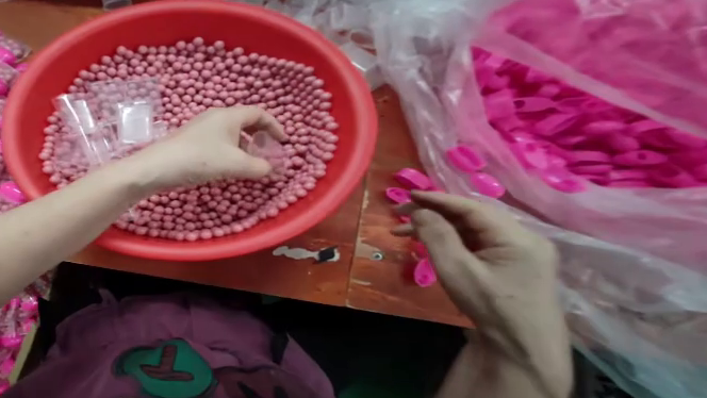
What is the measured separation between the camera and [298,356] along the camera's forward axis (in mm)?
419

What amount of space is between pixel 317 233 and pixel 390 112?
0.218 metres

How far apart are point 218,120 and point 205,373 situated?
256mm

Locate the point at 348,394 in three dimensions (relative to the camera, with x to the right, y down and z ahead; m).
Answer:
(-0.003, 0.493, 0.709)

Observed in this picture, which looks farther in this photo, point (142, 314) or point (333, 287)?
point (333, 287)

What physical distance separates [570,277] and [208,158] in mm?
402

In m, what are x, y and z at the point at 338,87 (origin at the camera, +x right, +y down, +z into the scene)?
(-0.014, -0.136, 0.356)

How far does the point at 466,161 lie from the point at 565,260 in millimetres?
154

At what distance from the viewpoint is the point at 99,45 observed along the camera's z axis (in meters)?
0.273

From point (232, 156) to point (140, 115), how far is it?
5.39 inches

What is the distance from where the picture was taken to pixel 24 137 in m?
0.219

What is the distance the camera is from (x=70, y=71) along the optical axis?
262 millimetres

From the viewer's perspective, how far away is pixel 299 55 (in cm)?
35.4

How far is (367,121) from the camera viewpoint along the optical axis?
1.137 ft

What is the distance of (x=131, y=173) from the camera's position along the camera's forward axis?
0.619 ft

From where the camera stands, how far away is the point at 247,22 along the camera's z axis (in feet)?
1.080

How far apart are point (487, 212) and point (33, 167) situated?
360 millimetres

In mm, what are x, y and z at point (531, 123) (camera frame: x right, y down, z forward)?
(165, -105, 519)

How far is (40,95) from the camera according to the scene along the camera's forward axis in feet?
0.767
